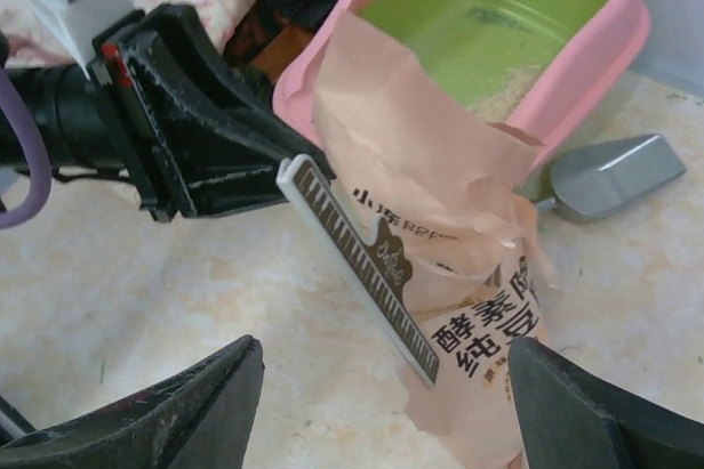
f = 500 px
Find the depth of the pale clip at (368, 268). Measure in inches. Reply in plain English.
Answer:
From the viewpoint of this photo, the pale clip at (368, 268) is 8.9in away.
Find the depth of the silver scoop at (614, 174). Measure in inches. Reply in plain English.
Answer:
From the viewpoint of this photo, the silver scoop at (614, 174) is 20.6in away.
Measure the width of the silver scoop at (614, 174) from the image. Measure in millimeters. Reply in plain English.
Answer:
A gripper closing on the silver scoop at (614, 174) needs an opening of about 77mm.
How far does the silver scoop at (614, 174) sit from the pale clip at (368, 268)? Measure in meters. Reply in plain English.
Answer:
Measured in 3D, the distance from the pale clip at (368, 268) to the silver scoop at (614, 174) is 0.397m.
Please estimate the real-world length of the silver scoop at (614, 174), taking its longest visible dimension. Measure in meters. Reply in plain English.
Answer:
The estimate for the length of the silver scoop at (614, 174) is 0.138m.
